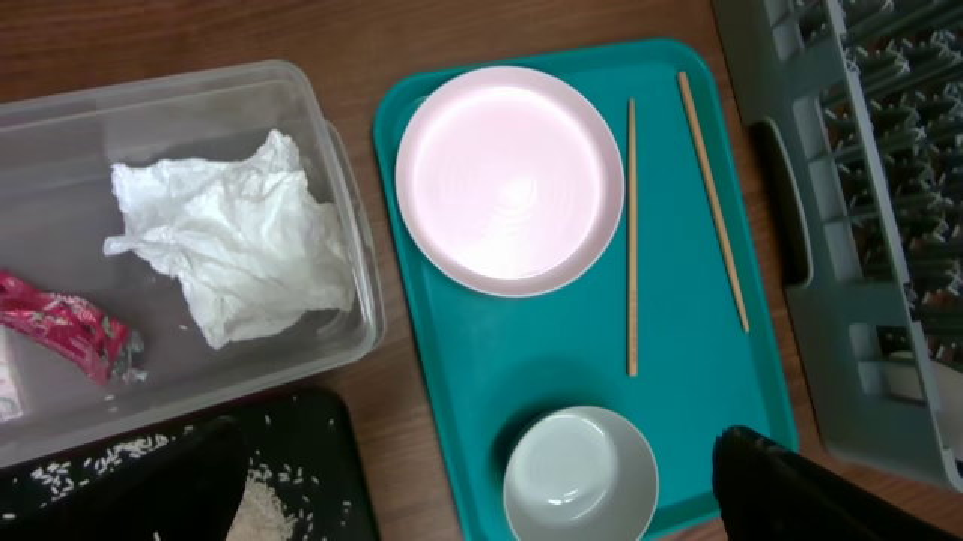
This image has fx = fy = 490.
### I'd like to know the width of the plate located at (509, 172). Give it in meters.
0.186 meters

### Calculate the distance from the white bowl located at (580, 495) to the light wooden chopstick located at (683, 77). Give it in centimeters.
37.7 centimeters

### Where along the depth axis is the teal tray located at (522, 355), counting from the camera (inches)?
15.9 inches

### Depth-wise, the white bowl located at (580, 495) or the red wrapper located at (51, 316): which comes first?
The red wrapper

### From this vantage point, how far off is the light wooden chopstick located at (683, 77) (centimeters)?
44.1 centimeters

